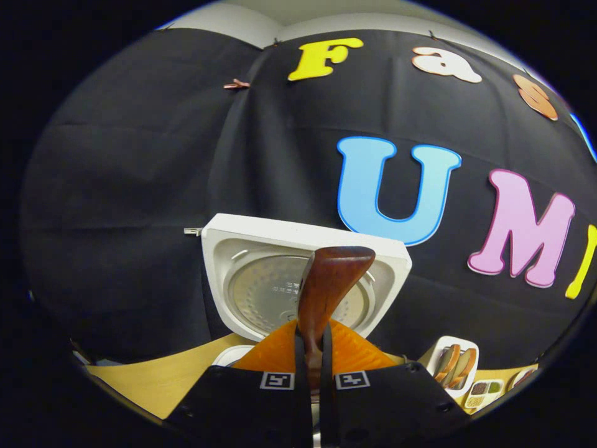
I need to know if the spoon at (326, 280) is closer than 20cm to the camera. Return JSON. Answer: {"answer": true}
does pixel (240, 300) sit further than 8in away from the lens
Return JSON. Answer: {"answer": true}
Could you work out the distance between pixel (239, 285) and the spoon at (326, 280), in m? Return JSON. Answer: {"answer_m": 0.196}
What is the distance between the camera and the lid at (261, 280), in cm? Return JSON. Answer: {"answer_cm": 24.2}
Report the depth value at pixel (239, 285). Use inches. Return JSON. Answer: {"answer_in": 9.9}
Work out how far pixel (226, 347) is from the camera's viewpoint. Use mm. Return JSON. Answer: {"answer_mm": 457}
